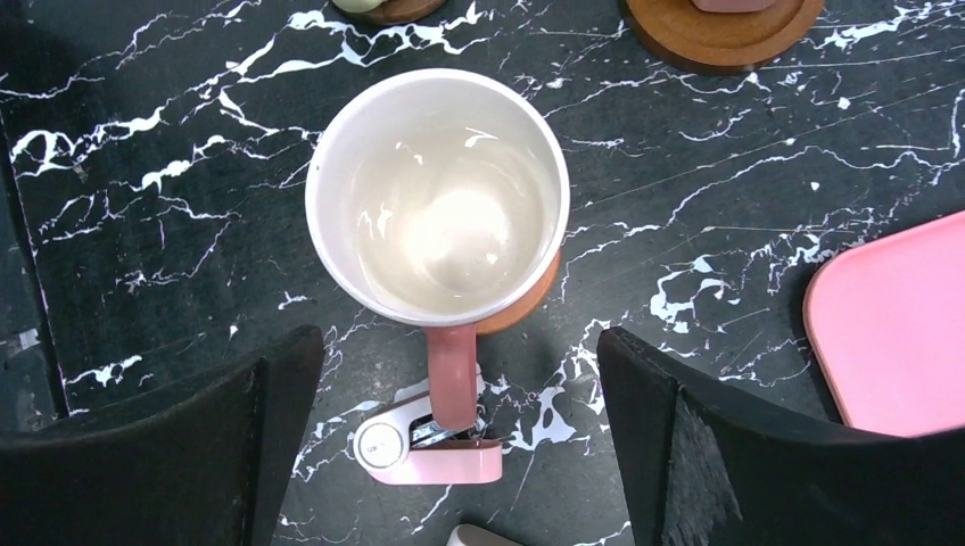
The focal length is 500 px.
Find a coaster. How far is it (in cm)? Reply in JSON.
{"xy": [715, 44], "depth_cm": 25.6}
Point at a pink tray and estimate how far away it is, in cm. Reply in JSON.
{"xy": [885, 292], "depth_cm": 24.4}
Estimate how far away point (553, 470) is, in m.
0.25
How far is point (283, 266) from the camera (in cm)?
26.4
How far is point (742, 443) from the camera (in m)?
0.07
